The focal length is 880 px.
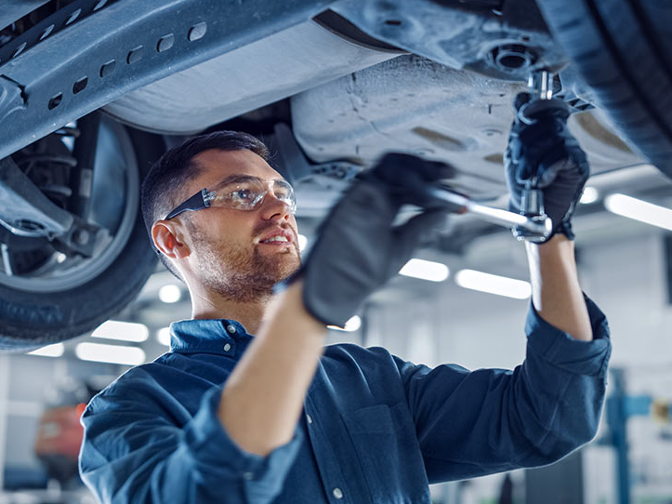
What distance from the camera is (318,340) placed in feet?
3.52

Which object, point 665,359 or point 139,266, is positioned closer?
point 139,266

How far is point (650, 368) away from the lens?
10308mm

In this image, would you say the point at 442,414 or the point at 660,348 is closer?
the point at 442,414

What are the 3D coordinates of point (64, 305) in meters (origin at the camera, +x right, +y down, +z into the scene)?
(-0.67, 0.13, 2.19)

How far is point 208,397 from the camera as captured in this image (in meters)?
1.07

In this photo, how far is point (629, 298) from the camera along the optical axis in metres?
10.8

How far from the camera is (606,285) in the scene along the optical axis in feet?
36.3

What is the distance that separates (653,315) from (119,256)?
9.37 meters

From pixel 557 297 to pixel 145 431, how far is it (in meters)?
0.69

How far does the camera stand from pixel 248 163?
183 cm

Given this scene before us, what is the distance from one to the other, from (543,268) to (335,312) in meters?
0.51

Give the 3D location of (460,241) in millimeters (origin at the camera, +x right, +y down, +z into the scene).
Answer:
(1276, -109, 8942)

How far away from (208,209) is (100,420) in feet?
1.65

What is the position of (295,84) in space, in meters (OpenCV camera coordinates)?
(-0.08, -0.34, 1.80)

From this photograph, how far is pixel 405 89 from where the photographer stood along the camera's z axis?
182 centimetres

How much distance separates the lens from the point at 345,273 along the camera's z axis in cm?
105

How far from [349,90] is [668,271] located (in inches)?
373

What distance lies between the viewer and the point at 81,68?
1.65 meters

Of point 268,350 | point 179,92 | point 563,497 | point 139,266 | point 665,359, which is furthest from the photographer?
point 665,359

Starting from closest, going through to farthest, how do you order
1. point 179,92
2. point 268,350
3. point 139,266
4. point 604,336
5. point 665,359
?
1. point 268,350
2. point 604,336
3. point 179,92
4. point 139,266
5. point 665,359

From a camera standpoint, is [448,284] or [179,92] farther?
[448,284]

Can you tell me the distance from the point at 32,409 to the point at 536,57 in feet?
47.7
